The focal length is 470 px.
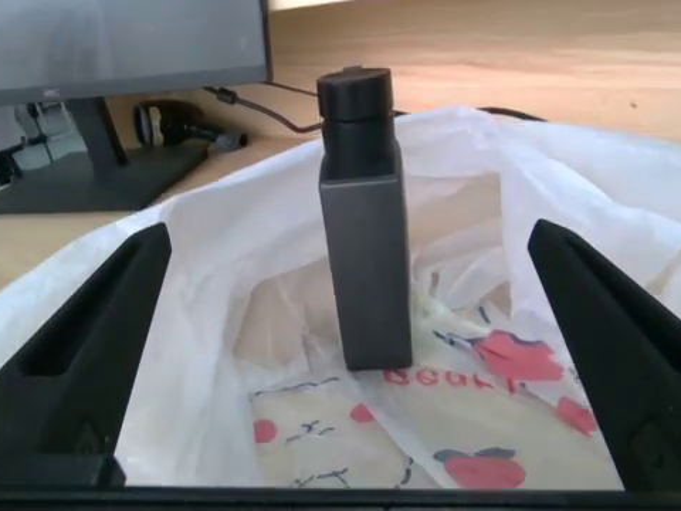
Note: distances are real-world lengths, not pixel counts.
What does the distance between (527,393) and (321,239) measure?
0.485ft

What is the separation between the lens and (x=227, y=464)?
0.621ft

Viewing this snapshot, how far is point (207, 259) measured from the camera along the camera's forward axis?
24.2 cm

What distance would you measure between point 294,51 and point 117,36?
0.652 ft

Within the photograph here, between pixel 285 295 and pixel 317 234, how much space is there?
0.043 m

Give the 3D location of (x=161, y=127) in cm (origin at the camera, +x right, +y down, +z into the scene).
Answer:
(-24.9, -17.8, 63.2)

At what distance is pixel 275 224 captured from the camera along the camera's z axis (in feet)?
0.870

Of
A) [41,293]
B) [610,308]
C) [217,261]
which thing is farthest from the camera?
[217,261]

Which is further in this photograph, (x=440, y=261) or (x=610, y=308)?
(x=440, y=261)

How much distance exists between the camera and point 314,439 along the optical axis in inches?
7.99

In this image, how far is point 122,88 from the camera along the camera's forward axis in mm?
467

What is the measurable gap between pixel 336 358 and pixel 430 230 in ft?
0.347

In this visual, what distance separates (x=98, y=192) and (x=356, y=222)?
0.410m

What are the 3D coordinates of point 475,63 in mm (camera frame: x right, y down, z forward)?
(135, -192, 471)

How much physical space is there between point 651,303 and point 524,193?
0.175 m

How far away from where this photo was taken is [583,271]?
0.098 m

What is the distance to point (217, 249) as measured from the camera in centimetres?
24.5

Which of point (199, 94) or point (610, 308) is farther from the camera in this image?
point (199, 94)

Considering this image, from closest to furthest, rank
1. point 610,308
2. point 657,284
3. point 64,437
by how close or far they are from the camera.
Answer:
point 64,437 → point 610,308 → point 657,284

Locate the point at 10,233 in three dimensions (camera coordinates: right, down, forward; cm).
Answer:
(-33.3, -2.2, 45.1)

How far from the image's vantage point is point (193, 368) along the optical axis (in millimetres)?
224

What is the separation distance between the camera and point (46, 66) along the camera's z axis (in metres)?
0.476

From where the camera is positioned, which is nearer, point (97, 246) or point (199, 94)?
point (97, 246)
